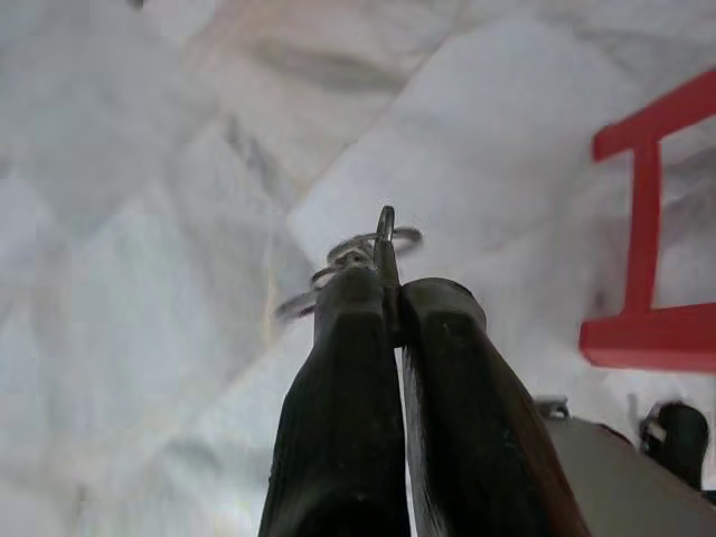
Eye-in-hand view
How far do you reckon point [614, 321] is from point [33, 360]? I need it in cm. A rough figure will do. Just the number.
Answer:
82
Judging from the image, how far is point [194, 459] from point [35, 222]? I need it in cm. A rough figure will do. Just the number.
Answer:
48
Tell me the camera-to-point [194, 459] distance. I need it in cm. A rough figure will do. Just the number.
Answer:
65
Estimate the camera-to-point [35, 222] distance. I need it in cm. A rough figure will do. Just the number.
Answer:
75
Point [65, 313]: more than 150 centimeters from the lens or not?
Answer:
nope
